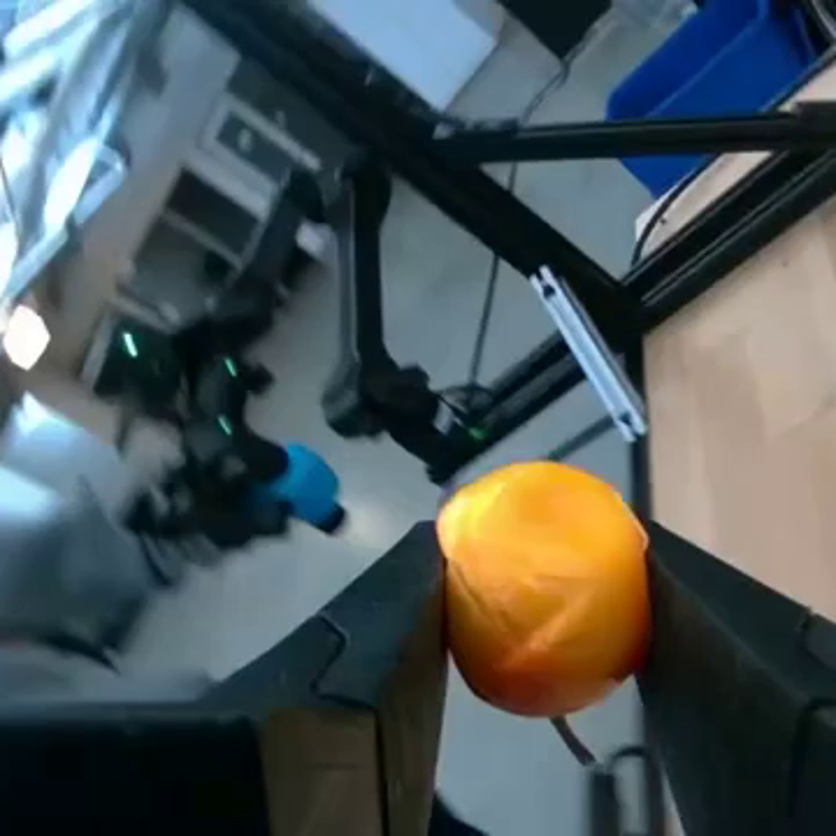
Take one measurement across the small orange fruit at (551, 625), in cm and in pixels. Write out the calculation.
True size ≈ 3.2 cm
Edges: (535, 460), (560, 717)
Size in pixels = sqrt((560 - 535)^2 + (717 - 460)^2) = 258 px
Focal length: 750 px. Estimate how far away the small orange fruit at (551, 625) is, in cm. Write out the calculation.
Depth = focal length * true size / size in pixels = 750 * 3.2 / 258 = 9.3 cm
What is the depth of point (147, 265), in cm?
529.2
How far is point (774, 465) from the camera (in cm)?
43.6
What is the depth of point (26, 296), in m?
4.890
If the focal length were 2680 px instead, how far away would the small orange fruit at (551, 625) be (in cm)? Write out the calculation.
Depth = focal length * true size / size in pixels = 2680 * 3.2 / 258 = 33.2 cm
